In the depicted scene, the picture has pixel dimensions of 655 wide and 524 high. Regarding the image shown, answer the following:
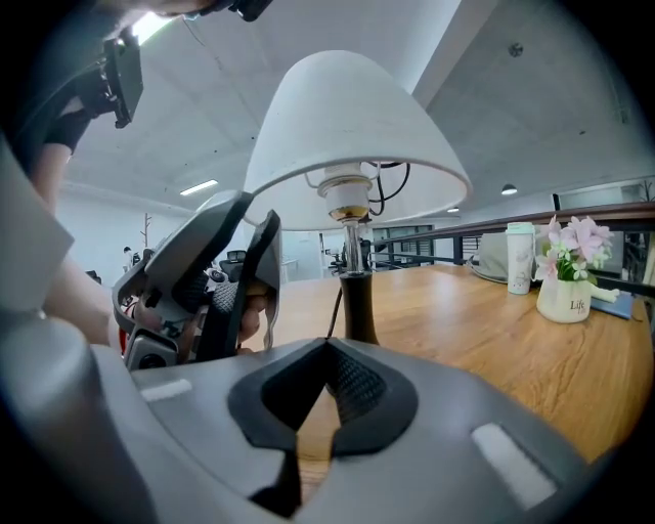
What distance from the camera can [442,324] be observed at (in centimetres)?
24.6

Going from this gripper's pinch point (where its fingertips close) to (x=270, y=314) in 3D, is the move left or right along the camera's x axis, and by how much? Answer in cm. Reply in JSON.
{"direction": "left", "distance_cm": 3.3}

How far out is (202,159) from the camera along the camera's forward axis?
2551 mm

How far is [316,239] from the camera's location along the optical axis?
385.2 cm

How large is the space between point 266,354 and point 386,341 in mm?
226

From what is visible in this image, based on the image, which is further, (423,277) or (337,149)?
(423,277)

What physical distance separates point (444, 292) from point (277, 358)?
1.673 ft

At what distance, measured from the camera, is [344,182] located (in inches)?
5.18

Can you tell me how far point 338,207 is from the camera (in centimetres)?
13.6

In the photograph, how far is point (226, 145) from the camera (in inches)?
96.61

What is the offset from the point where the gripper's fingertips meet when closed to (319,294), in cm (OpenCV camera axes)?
(-2.5, 7.0, 46.6)

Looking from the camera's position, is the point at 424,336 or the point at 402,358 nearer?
the point at 402,358

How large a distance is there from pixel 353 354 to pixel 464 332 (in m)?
0.265

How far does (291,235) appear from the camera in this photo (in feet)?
12.552

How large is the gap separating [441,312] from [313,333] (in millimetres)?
284

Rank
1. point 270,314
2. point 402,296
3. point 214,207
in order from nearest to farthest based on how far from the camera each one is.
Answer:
point 214,207 → point 270,314 → point 402,296

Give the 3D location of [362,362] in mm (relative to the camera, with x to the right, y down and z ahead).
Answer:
(18, 52, 70)

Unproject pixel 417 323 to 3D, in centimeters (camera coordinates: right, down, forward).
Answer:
(17.7, 12.5, 27.3)

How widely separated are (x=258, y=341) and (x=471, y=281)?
0.682 m

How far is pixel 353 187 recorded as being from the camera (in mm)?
132

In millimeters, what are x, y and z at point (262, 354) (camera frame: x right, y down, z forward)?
(-37, 53, 76)

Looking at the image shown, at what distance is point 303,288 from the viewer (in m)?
0.691

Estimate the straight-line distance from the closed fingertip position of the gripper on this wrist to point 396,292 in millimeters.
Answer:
451

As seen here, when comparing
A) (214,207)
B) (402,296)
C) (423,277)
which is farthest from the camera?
(423,277)

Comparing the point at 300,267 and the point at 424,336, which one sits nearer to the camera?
the point at 424,336

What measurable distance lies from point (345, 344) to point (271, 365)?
0.048m

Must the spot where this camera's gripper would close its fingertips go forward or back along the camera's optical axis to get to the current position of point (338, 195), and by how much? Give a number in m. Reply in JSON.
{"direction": "forward", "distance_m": 0.029}
